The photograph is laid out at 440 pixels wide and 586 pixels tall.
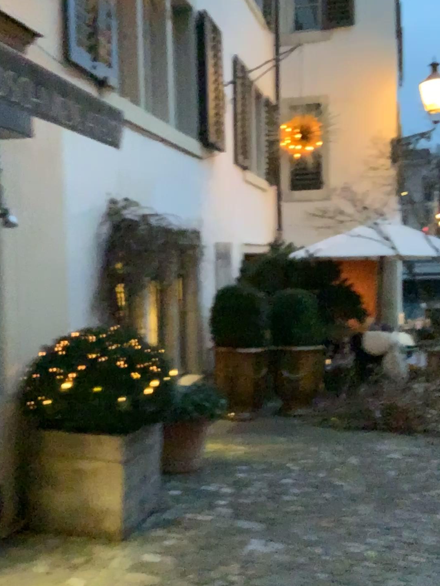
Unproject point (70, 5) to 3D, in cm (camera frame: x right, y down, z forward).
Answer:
(-96, -185, 428)

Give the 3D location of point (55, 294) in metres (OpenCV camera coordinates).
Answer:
(-1.05, 0.01, 4.23)

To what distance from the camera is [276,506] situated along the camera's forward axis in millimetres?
4102

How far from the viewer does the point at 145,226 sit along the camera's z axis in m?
4.80

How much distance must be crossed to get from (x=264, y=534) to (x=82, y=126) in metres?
2.33

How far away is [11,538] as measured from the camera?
348cm

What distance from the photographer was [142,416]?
3.63 m

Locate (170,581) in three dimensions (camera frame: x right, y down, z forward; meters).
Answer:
(-0.22, 1.31, 3.00)

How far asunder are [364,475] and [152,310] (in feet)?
6.46

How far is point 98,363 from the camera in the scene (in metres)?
3.59

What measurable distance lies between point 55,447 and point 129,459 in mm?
416

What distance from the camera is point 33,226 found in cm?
396

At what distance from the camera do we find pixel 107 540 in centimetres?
348

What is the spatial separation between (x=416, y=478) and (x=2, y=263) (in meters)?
3.23

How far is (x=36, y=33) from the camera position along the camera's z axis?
3.83m

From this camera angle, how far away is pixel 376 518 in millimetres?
3936
